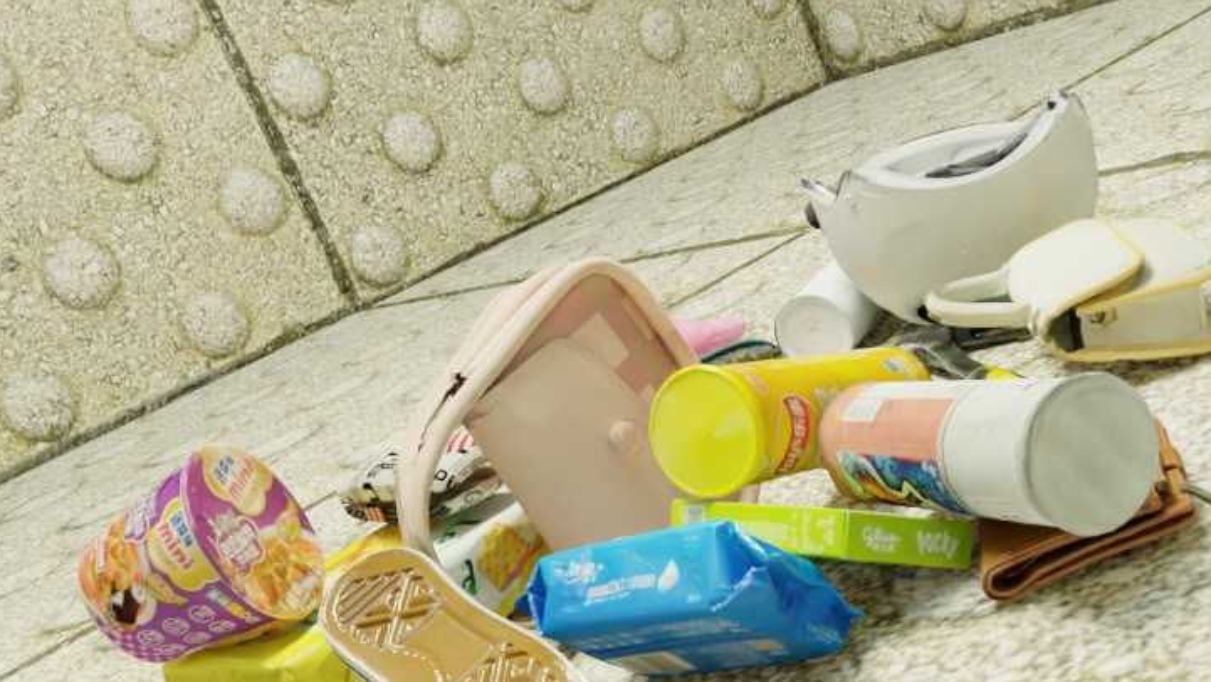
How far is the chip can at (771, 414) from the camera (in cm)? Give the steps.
Edge pixels: (651, 403), (930, 378)
Actual span parallel to the image plane ~ 16.4 cm
Apparent span = sqrt((930 - 651)**2 + (403 - 378)**2) = 280 px
Focal length ~ 1540 px
Depth = focal length * actual span / apparent span = 1540 * 16.4 / 280 = 90.2 cm
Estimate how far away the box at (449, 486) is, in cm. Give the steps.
Edge pixels: (337, 495), (494, 469)
Actual span parallel to the image plane ~ 10.4 cm
Apparent span = sqrt((494 - 337)**2 + (495 - 469)**2) = 159 px
Depth = focal length * actual span / apparent span = 1540 * 10.4 / 159 = 100.7 cm
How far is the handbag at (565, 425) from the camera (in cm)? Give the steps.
Edge pixels: (397, 488), (678, 490)
Actual span parallel to the image plane ~ 16.5 cm
Apparent span = sqrt((678 - 397)**2 + (490 - 488)**2) = 281 px
Depth = focal length * actual span / apparent span = 1540 * 16.5 / 281 = 90.4 cm
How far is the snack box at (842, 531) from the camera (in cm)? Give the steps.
Edge pixels: (671, 520), (974, 544)
Actual span parallel to the image plane ~ 16.1 cm
Apparent span = sqrt((974 - 671)**2 + (544 - 520)**2) = 304 px
Depth = focal length * actual span / apparent span = 1540 * 16.1 / 304 = 81.6 cm
